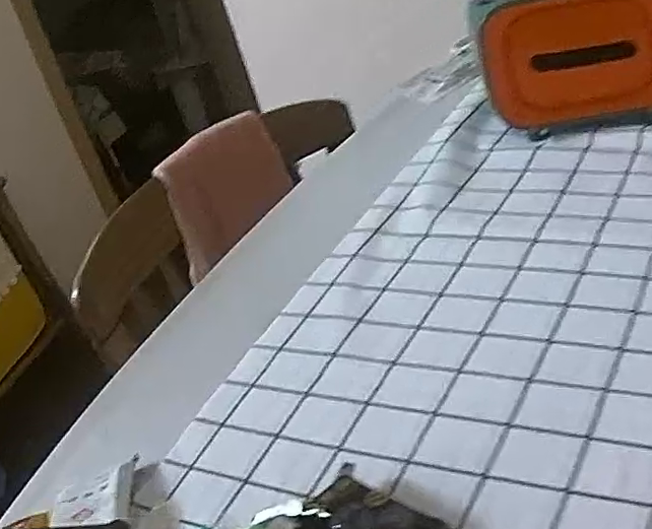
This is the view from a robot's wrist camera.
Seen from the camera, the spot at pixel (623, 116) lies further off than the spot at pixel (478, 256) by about 111 mm.
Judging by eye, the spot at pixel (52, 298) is 2114 mm from the camera.
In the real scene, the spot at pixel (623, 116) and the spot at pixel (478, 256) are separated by 243 mm, point to point.
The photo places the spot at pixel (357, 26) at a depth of 1250 mm.
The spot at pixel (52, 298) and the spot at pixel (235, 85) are 1337 mm apart.
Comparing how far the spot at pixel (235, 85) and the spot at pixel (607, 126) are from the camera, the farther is the spot at pixel (235, 85).
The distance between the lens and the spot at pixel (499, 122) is 773 mm.
